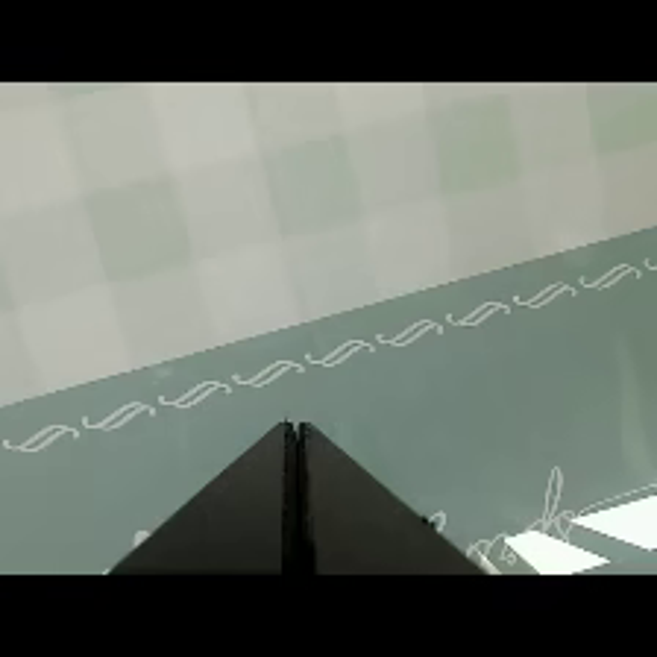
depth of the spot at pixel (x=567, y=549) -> 36 cm.
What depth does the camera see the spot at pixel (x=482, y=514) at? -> 35 cm.
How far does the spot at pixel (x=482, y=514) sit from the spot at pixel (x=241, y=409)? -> 13 cm.
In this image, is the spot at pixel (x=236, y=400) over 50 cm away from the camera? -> Nope.
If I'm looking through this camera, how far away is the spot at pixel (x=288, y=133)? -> 31 cm.
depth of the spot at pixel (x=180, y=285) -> 31 cm.
